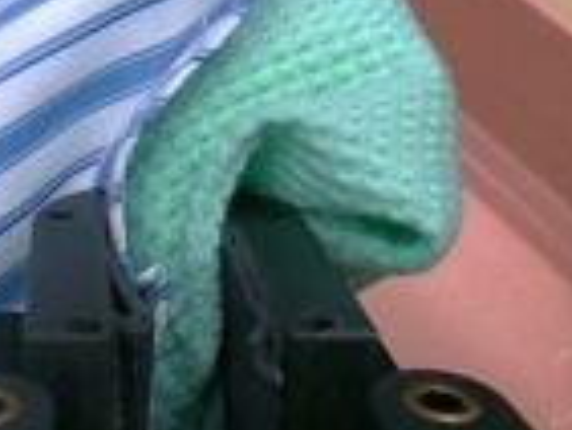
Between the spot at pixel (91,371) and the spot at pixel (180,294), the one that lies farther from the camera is the spot at pixel (180,294).
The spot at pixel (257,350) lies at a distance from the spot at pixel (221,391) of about 1.4cm.
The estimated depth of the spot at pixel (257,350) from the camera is 8.0cm.
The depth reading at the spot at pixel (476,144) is 30.4cm.
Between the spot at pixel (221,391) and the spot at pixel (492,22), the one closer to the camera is the spot at pixel (221,391).
